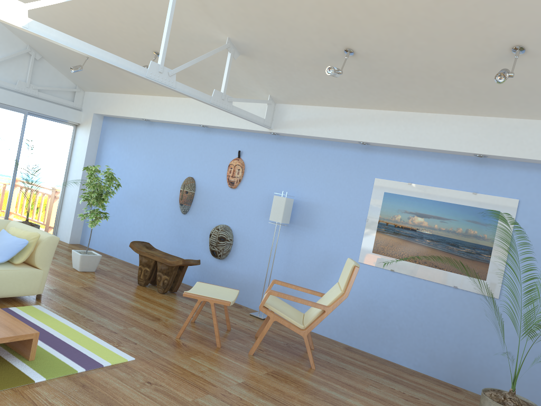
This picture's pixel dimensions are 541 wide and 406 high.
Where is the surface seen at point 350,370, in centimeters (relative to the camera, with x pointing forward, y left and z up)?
(432, -74, -155)

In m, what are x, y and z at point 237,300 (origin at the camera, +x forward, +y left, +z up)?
(6.00, 0.42, -1.24)

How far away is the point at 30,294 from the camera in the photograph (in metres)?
4.45

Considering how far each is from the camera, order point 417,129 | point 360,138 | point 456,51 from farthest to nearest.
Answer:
point 360,138
point 417,129
point 456,51

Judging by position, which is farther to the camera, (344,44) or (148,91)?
(148,91)

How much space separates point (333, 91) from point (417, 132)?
976 millimetres

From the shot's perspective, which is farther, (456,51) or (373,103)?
(373,103)

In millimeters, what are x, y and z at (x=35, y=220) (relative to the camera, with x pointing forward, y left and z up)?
(7675, 3856, -281)

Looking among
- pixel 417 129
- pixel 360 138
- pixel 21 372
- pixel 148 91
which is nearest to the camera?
pixel 21 372

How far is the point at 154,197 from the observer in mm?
7035

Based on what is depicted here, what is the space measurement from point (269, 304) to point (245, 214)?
1898 mm

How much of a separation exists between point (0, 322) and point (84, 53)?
2044 millimetres

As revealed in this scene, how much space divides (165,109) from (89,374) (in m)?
4.37

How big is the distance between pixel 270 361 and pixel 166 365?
3.21ft

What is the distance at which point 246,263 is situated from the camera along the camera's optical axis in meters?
5.98

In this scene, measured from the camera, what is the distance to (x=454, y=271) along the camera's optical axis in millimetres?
4572

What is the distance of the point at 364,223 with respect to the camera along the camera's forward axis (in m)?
5.14

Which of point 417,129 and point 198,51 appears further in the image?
point 198,51

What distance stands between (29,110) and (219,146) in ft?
10.5

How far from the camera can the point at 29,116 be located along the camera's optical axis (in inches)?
288

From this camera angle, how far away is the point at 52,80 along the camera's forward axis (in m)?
7.48

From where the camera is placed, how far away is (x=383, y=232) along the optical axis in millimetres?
5002

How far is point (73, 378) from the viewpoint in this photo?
3.12 meters
